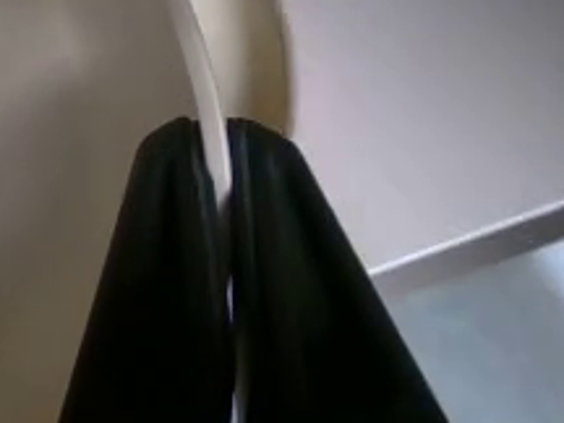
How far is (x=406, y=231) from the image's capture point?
24.1cm

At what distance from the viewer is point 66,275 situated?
192mm

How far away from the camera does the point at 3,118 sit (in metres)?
0.192

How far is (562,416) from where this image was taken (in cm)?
61.5

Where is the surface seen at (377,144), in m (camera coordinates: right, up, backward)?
(0.026, 0.019, -0.244)

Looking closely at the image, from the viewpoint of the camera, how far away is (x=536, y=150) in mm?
239

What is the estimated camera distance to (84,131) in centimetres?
18.6

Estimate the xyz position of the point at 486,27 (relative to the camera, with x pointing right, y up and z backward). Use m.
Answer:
(0.056, 0.051, -0.244)

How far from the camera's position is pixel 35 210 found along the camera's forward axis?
19.4 centimetres

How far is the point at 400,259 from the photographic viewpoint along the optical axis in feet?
0.792

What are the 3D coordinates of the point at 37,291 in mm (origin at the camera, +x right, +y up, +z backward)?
(-57, -19, -194)

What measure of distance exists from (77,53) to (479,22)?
0.390 feet

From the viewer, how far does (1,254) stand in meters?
0.196
